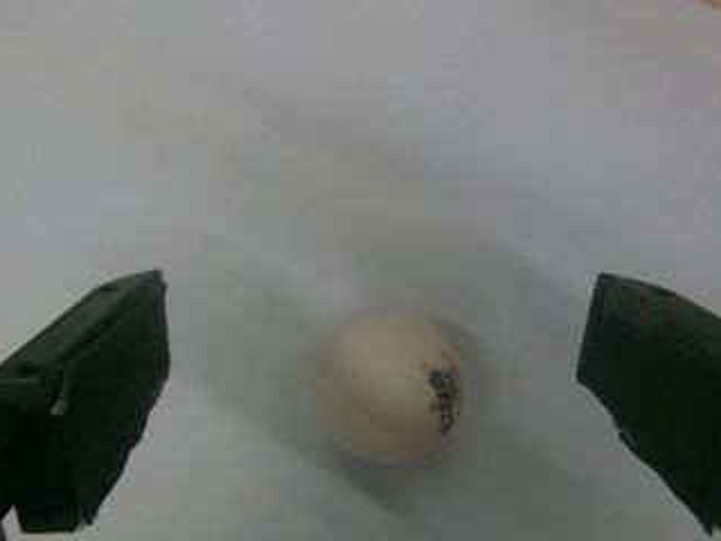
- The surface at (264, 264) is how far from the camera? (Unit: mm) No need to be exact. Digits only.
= 164
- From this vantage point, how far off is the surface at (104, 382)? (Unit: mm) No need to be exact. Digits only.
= 59
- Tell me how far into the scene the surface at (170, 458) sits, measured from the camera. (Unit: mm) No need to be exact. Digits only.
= 144
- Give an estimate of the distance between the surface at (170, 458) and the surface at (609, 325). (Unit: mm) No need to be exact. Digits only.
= 124
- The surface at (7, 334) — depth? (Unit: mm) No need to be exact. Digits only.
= 153
